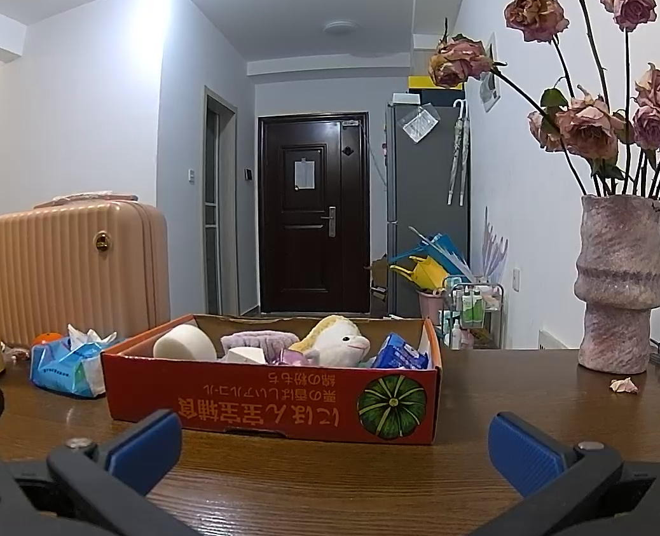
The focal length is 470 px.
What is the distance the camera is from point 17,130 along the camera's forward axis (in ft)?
9.75

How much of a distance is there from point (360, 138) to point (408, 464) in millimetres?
4862

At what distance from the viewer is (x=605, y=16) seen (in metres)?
0.89

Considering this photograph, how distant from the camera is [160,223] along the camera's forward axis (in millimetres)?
744

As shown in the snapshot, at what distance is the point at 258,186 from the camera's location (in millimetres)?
5144

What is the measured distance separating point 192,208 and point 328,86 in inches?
90.47

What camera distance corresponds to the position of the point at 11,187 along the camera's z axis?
3003mm

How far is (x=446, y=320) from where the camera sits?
236.2 cm

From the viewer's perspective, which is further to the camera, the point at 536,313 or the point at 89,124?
the point at 89,124

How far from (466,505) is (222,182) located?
4.28m

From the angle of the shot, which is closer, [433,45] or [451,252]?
[451,252]

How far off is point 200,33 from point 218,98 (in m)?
0.66

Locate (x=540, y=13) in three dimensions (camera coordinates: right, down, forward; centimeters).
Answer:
(24.3, -30.4, 45.8)

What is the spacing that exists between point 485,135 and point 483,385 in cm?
230.5

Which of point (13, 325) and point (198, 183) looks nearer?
point (13, 325)

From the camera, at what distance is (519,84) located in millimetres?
1767

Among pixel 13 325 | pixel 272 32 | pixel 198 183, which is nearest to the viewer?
pixel 13 325

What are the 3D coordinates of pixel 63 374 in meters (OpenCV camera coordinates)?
(-0.327, 0.124, 0.503)

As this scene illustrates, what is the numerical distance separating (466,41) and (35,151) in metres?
3.46

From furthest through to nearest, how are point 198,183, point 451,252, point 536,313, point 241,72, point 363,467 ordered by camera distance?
point 241,72 > point 198,183 > point 451,252 > point 536,313 > point 363,467

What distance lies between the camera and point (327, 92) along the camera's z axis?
16.103 feet

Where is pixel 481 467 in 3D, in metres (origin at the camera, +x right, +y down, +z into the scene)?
(0.124, 0.162, 0.348)

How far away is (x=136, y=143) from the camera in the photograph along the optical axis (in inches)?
113.06
